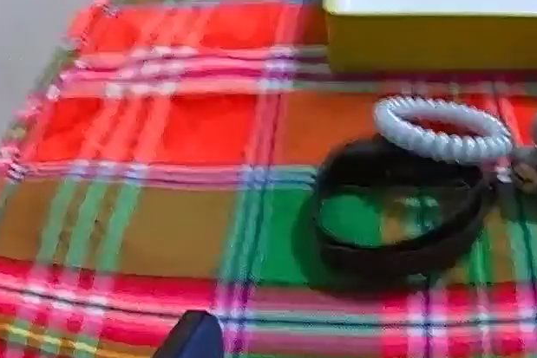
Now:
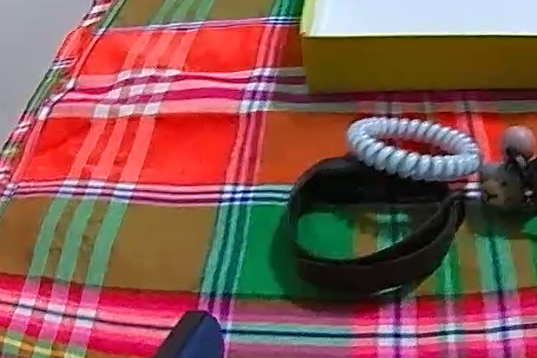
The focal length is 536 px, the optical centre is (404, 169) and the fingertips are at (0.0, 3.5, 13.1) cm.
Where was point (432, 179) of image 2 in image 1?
[465, 161]
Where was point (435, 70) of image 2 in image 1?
[461, 51]
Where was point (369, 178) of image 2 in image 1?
[397, 160]
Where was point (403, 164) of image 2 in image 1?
[435, 145]
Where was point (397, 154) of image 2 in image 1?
[427, 135]
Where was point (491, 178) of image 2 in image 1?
[524, 162]
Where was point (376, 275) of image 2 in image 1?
[404, 262]
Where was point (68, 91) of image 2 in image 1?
[78, 70]
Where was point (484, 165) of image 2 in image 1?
[516, 149]
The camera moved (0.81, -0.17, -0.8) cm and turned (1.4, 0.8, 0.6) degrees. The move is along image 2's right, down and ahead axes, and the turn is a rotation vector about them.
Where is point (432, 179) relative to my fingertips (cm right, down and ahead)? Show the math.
Match in image 1: (465, 161)
Lens distortion: small
Without the rotation = (465, 161) rotated by (-1.4, -0.8, -0.6) degrees = (457, 174)
Disparity in x = 457 - 432 = 25 px
Pixels from centre = 457 - 404 = 53 px
Depth = (focal length * move right - pixels from centre * move ahead) / disparity = (536 * 0.81 - 53 * (-0.8)) / 25 = (434.16 - (-42.4)) / 25 = 476.56 / 25 = 19.1 cm
Right of the camera = (x - centre x) * depth / focal length = (432 - 404) * 19.1 / 536 = 1.0 cm
Down from the camera = (y - centre y) * depth / focal length = (179 - 169) * 19.1 / 536 = 0.4 cm
Offset = (right, down, depth) - fingertips = (1.0, 0.4, 19.1) - (0.0, 3.5, 13.1) = (1.0, -3.1, 6.0) cm
Between the fingers? no
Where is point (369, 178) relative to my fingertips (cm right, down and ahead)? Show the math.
Match in image 1: (397, 160)
Lens distortion: small
Without the rotation = (397, 160) rotated by (-1.4, -0.8, -0.6) degrees = (389, 173)
Disparity in x = 389 - 369 = 20 px
Pixels from centre = 389 - 404 = -15 px
Depth = (focal length * move right - pixels from centre * move ahead) / disparity = (536 * 0.81 - (-15) * (-0.8)) / 20 = (434.16 - 12) / 20 = 422.16 / 20 = 21.1 cm
Right of the camera = (x - centre x) * depth / focal length = (369 - 404) * 21.1 / 536 = -1.4 cm
Down from the camera = (y - centre y) * depth / focal length = (178 - 169) * 21.1 / 536 = 0.4 cm
Offset = (right, down, depth) - fingertips = (-1.4, 0.4, 21.1) - (0.0, 3.5, 13.1) = (-1.4, -3.1, 8.0) cm
Between the fingers? no
